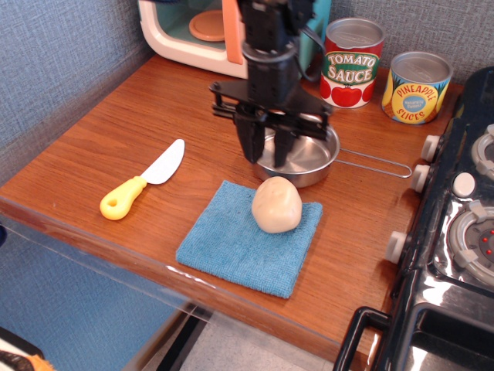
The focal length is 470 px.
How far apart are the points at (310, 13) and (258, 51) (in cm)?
4.6
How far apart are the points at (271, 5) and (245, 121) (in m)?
0.100
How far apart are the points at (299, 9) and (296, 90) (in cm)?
7.6
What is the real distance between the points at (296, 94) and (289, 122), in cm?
2.3
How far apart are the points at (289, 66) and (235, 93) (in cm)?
5.0
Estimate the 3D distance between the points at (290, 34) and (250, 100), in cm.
6.4
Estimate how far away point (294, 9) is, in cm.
30.7
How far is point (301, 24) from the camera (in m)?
0.327
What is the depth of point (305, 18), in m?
0.330
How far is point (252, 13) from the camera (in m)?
0.319
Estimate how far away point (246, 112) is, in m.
0.385
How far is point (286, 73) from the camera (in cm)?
35.3
